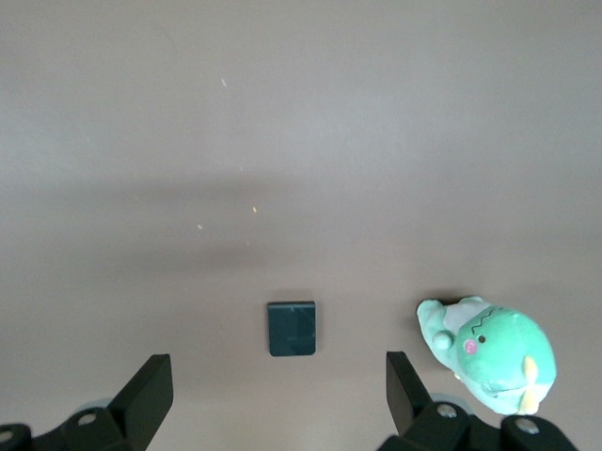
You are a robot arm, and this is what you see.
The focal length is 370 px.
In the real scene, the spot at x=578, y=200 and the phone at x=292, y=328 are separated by 0.467 m, point to point.
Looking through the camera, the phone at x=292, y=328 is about 0.543 m away.
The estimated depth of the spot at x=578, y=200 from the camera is 0.535 m.
